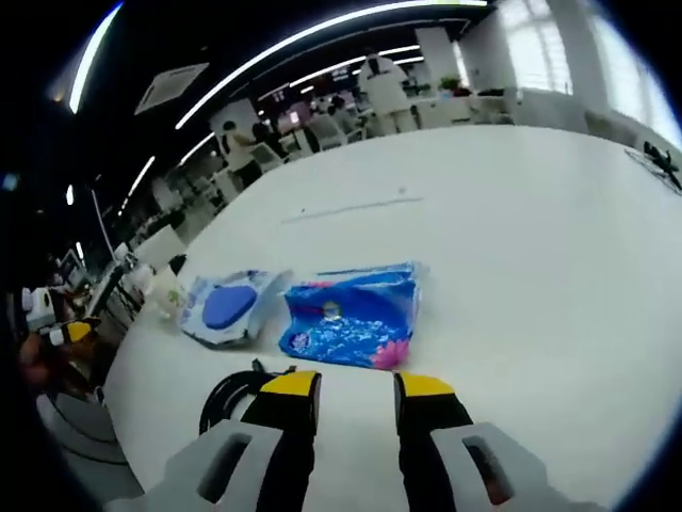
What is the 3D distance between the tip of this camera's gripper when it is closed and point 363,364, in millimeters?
51

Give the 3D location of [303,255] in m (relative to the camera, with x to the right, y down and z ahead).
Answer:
(-0.070, -0.016, 0.329)

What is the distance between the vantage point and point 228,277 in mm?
332

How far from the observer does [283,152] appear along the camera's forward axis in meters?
2.651

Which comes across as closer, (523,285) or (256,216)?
(523,285)

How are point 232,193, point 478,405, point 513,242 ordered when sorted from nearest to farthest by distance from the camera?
point 478,405
point 513,242
point 232,193

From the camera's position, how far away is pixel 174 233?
1.557 meters

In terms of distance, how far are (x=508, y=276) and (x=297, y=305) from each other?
213 mm

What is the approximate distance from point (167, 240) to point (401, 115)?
109.12 inches

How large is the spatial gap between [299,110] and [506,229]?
11.584 ft

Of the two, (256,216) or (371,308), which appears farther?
(256,216)

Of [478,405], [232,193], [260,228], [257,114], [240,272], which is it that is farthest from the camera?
[232,193]

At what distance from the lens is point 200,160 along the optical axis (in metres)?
3.473

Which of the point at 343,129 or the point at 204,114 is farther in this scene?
the point at 204,114

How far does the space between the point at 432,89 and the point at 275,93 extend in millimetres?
2737

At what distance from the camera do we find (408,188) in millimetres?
384

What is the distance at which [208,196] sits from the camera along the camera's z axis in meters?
3.743

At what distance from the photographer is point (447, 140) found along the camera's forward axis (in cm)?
56.8

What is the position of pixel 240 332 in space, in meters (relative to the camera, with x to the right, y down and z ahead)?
(-0.123, 0.074, 0.222)

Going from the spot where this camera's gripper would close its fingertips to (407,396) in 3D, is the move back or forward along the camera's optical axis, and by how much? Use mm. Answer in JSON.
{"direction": "back", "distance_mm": 48}

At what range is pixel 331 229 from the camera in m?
0.357

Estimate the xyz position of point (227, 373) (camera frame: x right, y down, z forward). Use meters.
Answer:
(-0.139, 0.121, 0.206)

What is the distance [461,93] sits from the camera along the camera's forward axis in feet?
7.267

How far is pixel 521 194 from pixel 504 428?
0.329 m

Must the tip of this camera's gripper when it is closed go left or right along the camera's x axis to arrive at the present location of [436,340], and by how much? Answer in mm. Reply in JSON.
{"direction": "right", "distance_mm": 59}

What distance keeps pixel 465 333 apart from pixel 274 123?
3.857 metres

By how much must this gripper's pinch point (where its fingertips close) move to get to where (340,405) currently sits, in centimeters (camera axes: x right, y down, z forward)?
(-1.9, 5.5, 2.6)
